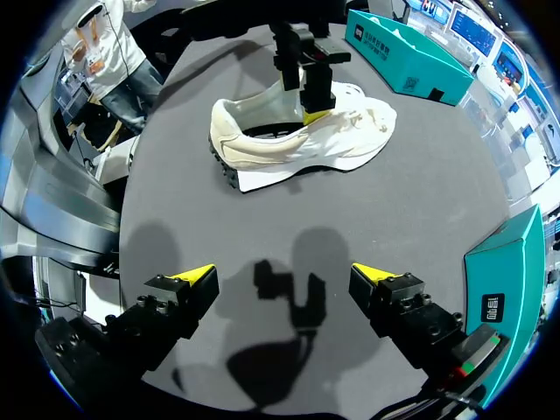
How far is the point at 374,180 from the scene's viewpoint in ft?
0.852

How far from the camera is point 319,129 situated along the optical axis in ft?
0.639

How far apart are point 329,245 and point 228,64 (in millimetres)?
513

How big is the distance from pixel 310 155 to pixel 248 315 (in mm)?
216

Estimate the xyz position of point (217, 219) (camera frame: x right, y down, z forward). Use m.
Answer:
(-0.092, 0.024, 0.245)

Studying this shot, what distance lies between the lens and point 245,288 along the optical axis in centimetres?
21.3

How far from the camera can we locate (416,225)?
0.762 feet

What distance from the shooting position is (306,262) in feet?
0.732

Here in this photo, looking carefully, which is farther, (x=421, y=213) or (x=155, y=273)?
(x=421, y=213)

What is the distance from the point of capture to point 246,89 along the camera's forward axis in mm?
343

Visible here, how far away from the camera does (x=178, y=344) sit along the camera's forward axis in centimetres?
17.6

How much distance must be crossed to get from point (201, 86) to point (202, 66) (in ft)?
0.414

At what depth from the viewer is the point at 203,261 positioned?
225mm

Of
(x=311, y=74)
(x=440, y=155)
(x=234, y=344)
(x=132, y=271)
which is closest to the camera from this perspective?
(x=311, y=74)

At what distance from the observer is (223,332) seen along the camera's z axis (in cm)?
19.0

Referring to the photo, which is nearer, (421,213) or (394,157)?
(421,213)

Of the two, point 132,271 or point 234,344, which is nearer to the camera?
point 234,344

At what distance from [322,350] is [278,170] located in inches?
9.85

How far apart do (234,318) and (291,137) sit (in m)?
0.230

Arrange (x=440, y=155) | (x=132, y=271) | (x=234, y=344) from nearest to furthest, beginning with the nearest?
(x=234, y=344), (x=132, y=271), (x=440, y=155)

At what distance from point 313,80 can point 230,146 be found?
112 mm

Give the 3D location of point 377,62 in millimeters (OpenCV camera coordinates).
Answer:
(258, -383, 355)

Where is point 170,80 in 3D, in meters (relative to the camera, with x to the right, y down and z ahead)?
(-0.346, -0.370, 0.395)
